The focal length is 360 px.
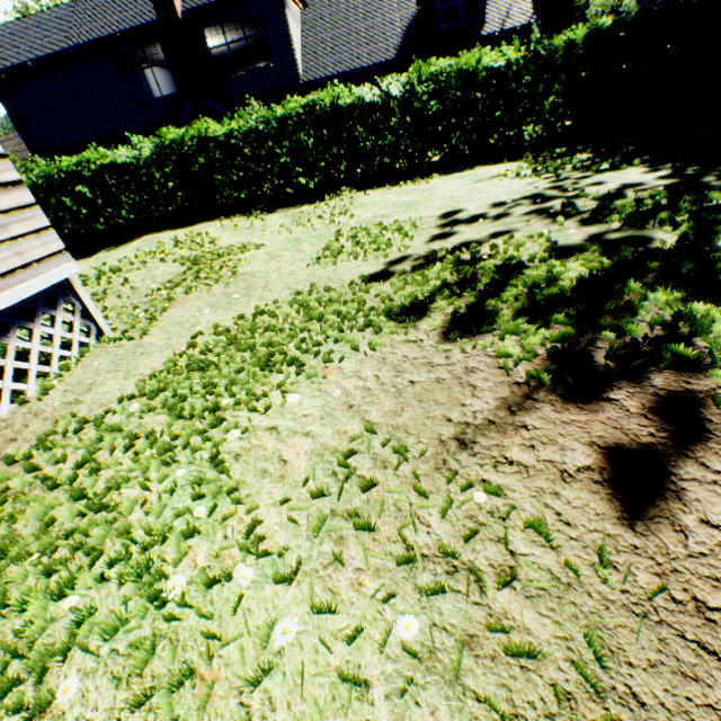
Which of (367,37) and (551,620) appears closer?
(551,620)

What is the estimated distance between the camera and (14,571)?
5.80 ft

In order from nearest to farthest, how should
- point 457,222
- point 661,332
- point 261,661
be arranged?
point 261,661, point 661,332, point 457,222

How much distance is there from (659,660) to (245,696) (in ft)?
4.30

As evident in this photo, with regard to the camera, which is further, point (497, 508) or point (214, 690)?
point (497, 508)

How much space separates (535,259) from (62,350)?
5194mm

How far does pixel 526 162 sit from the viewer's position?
787 cm

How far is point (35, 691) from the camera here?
137cm

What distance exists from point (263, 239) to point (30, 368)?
5.03m

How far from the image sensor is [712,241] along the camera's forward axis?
9.67 feet

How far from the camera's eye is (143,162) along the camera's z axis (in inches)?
412

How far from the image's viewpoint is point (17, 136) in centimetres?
6266

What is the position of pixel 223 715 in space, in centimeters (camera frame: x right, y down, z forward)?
(-45, 118, 119)

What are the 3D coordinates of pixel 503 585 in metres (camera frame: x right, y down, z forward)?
(0.51, 0.81, 1.30)

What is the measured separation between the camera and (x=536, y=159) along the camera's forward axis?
7.80 meters

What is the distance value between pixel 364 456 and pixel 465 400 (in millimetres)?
739

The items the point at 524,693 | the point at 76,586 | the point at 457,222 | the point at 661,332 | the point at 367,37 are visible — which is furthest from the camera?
the point at 367,37

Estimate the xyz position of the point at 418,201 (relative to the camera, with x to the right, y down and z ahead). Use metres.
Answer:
(1.12, -3.07, 6.94)

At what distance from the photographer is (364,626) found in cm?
131

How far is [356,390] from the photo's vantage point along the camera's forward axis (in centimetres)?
257

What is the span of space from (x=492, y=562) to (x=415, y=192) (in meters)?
7.77

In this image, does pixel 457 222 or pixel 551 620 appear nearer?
pixel 551 620

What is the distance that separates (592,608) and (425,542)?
60 cm
